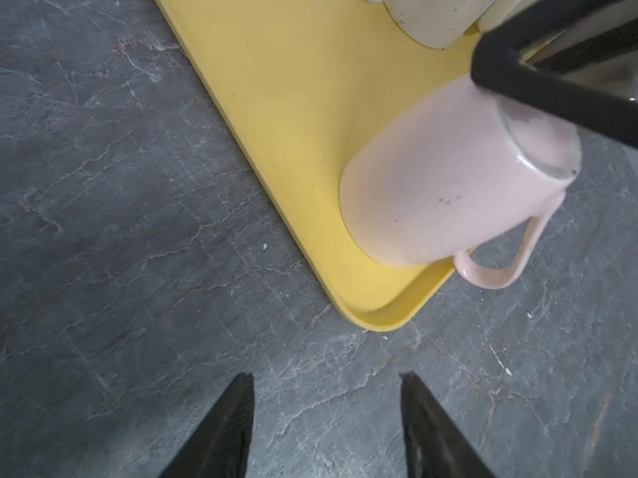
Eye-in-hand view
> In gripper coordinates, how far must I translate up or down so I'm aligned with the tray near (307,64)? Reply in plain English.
Move the gripper 0.072 m up.
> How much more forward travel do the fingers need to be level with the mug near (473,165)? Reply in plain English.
I'd say 0.061 m.
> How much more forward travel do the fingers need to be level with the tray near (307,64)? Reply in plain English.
I'd say 0.175 m.
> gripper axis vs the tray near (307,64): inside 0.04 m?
No.
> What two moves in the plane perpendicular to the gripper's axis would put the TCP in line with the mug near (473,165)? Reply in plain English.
It's 0.061 m to the right and 0.044 m up in the gripper's frame.
